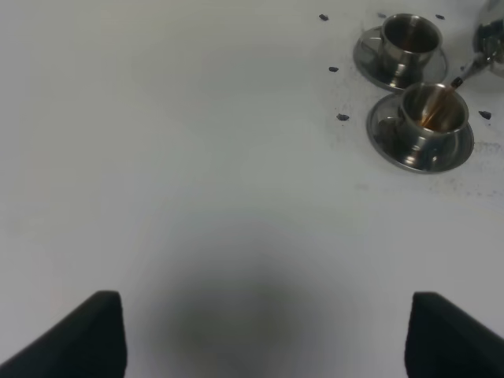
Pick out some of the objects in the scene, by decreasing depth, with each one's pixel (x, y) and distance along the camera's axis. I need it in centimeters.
- metal saucer: [365, 51]; 47.6 cm
- metal cup: [409, 42]; 47.0 cm
- metal saucer: [383, 120]; 42.3 cm
- metal cup: [431, 115]; 41.7 cm

